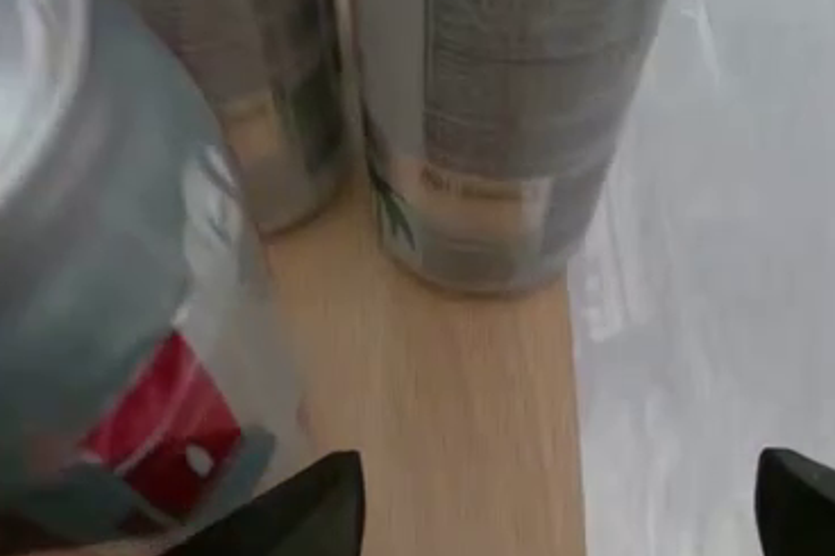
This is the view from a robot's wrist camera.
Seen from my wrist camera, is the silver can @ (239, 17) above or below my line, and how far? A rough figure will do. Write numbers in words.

up by seven centimetres

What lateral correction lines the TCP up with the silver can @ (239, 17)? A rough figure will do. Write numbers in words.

left by five centimetres

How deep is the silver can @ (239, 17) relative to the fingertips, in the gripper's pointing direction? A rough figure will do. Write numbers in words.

five centimetres

